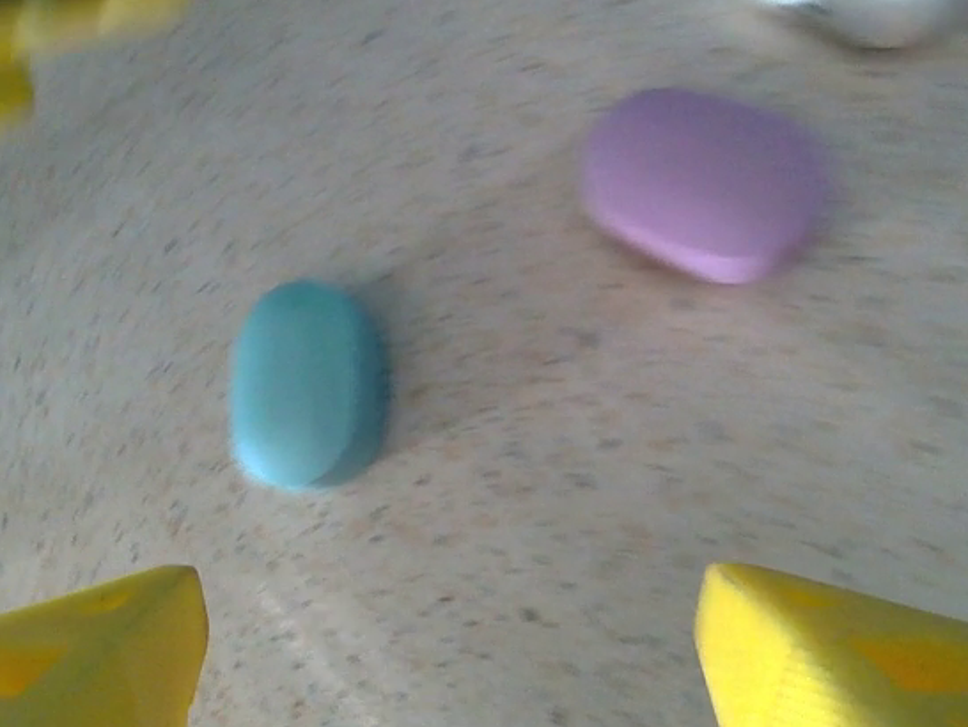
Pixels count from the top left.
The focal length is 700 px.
The gap between the jaw tips and the teal case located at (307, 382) is about 104mm.
